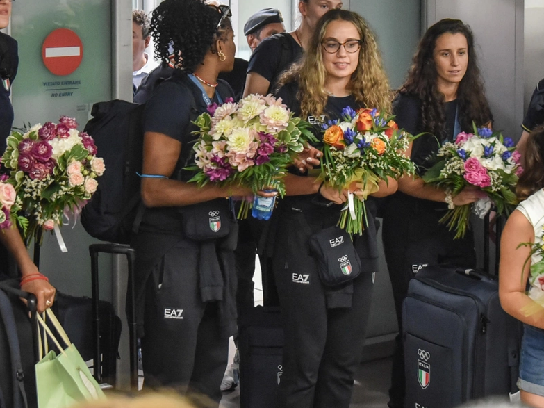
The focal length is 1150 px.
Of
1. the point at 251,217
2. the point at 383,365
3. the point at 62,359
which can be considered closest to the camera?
the point at 62,359

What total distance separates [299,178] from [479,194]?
2.87ft

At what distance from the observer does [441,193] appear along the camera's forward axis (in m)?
5.00

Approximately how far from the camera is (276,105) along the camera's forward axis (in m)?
4.33

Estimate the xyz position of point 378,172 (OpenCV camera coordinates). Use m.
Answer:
(0.42, -0.13, 4.48)

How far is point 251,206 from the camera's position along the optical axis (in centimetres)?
451

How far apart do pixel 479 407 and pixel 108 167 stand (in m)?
3.33

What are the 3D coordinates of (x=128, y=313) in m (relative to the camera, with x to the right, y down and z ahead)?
(-0.57, 0.44, 4.66)

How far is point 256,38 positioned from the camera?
698 centimetres

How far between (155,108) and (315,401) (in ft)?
4.51

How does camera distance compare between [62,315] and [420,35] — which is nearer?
[62,315]

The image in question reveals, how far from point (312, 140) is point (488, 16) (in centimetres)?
197

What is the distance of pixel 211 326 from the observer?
464cm

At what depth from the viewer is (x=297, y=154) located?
4.48m

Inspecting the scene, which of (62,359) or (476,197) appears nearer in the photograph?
(62,359)

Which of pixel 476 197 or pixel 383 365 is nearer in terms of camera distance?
pixel 476 197

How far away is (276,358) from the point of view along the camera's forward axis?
16.7ft

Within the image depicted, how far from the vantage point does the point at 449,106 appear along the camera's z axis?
5235 millimetres

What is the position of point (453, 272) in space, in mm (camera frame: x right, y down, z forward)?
(786, 299, 4944)

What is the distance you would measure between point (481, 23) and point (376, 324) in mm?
1872

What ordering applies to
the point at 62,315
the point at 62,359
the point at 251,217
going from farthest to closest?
the point at 251,217 → the point at 62,315 → the point at 62,359

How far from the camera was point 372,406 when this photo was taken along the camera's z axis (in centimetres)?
596

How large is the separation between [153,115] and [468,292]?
146 cm
